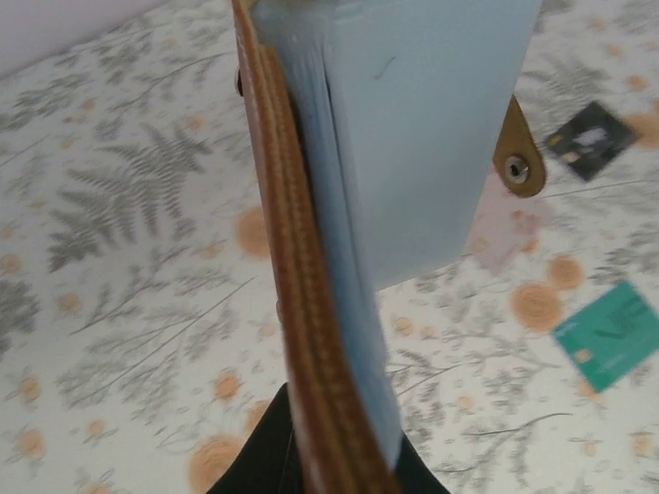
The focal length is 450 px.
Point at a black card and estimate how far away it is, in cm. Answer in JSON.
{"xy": [592, 139], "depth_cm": 40.4}
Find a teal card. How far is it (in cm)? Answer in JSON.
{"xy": [615, 333], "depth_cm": 33.8}
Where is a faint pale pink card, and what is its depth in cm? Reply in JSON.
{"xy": [515, 227], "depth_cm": 36.7}
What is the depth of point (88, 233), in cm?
34.7
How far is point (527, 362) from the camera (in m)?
0.326
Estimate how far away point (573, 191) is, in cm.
38.3
